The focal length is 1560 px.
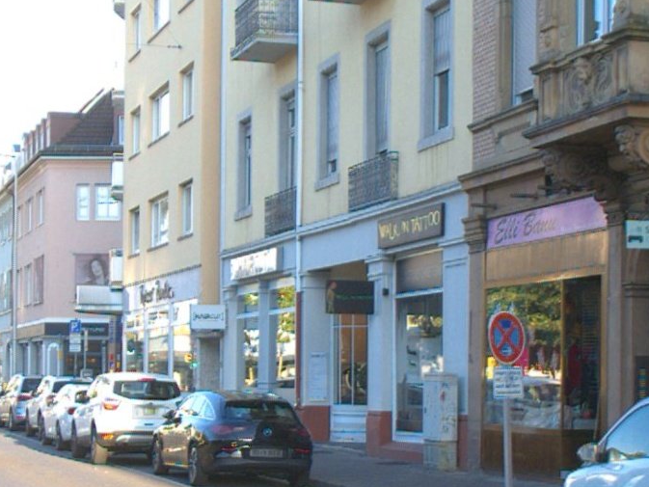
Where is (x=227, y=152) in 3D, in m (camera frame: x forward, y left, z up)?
(40.23, 2.50, 2.21)

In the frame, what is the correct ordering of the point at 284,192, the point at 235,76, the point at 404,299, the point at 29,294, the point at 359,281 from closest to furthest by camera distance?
the point at 404,299, the point at 359,281, the point at 284,192, the point at 235,76, the point at 29,294

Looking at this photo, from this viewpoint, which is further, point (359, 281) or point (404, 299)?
point (359, 281)

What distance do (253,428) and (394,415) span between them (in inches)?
246

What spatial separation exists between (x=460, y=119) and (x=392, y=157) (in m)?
2.80

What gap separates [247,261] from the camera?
3748cm

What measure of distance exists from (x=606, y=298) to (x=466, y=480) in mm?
3517

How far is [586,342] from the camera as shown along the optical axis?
22.8 meters

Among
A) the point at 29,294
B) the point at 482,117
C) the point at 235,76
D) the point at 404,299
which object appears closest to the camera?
the point at 482,117

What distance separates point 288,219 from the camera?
3438 cm

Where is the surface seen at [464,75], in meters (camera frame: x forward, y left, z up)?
(25.66, -2.26, 2.59)

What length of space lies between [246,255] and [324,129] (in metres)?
6.26

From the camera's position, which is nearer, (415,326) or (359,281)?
(415,326)

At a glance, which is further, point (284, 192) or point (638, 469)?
point (284, 192)

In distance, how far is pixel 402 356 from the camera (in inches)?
1140

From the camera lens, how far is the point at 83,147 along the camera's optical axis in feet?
234

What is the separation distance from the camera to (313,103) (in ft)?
110

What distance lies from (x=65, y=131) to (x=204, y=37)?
32.7m

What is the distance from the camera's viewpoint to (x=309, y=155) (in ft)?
110

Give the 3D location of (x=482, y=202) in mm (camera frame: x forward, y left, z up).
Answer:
(24604, -2471, 614)

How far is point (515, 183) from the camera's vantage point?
77.3ft

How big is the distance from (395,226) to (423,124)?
1957mm

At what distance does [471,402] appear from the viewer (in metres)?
25.0
